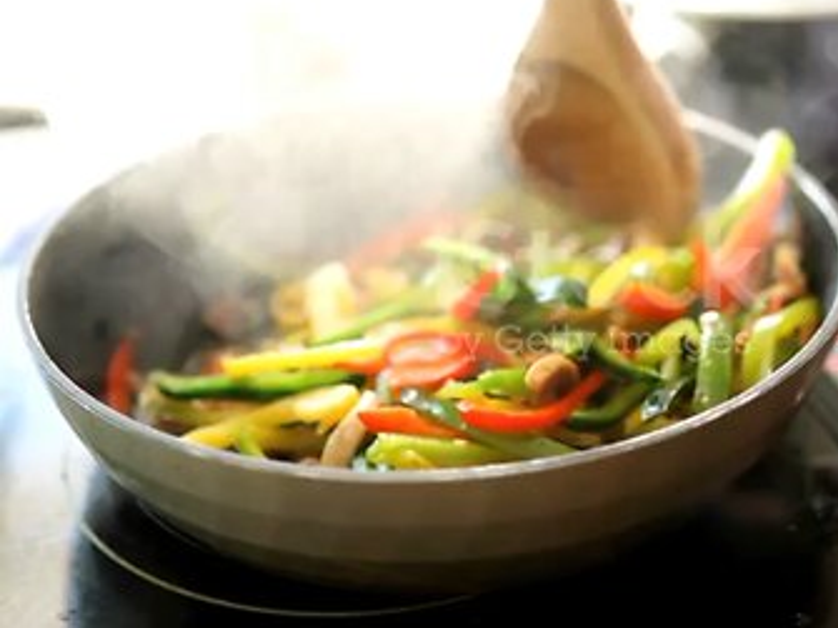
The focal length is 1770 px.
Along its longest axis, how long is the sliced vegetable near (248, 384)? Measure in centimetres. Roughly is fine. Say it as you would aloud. six centimetres
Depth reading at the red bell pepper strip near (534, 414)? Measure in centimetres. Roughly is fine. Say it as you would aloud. fifty-three centimetres
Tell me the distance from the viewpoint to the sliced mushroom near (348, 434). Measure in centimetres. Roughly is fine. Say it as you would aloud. fifty-three centimetres
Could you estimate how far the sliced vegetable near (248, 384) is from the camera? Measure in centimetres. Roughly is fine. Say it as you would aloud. fifty-six centimetres
